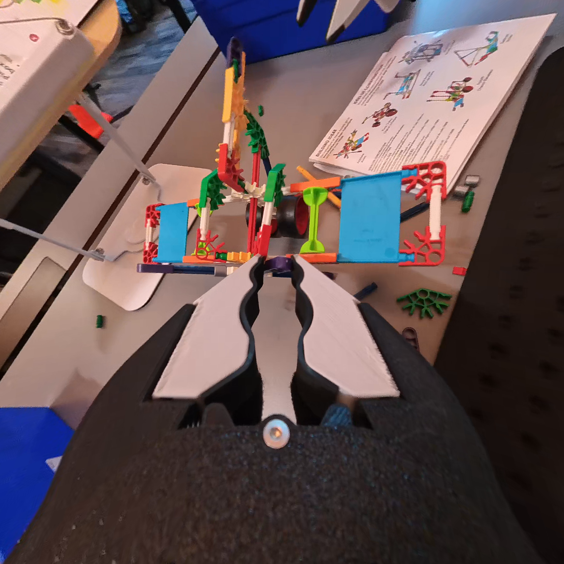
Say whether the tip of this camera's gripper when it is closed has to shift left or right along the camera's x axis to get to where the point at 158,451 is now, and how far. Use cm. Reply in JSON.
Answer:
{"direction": "left", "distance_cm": 2.5}

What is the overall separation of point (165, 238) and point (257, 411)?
176 millimetres

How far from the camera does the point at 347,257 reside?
15.7cm

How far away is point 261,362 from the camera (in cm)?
22.2

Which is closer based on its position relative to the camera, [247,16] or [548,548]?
[548,548]

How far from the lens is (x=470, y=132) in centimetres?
20.6

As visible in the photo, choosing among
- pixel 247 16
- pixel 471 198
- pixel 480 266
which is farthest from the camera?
pixel 247 16

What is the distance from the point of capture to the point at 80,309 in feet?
1.136

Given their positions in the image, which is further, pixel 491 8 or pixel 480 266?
pixel 491 8

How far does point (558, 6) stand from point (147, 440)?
479mm

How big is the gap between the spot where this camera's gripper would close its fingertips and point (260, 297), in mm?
103

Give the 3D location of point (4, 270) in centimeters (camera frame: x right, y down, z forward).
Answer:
(-125.2, -5.1, 106.6)

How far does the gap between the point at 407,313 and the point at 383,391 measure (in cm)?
15.0

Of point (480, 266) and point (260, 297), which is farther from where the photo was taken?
point (260, 297)

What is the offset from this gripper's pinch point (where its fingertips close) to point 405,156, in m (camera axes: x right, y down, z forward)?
(0.118, -0.105, 0.075)

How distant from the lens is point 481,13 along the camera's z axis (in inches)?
10.68

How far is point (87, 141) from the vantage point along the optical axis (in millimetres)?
1550

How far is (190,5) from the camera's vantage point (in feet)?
8.265

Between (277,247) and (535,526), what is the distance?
0.254 meters

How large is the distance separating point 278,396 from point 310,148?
0.282 m

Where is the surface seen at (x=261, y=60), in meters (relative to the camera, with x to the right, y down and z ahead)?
(-0.035, -0.376, 0.403)

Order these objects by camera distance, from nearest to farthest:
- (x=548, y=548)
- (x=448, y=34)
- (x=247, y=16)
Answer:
(x=548, y=548) < (x=448, y=34) < (x=247, y=16)

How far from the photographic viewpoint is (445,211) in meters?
0.210

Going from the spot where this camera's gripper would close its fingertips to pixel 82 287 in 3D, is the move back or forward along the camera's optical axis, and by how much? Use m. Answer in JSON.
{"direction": "forward", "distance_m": 0.212}

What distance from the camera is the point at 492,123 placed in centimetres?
22.2

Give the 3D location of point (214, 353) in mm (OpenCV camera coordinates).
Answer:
(-21, 22, 74)

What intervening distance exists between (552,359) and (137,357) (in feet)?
0.709
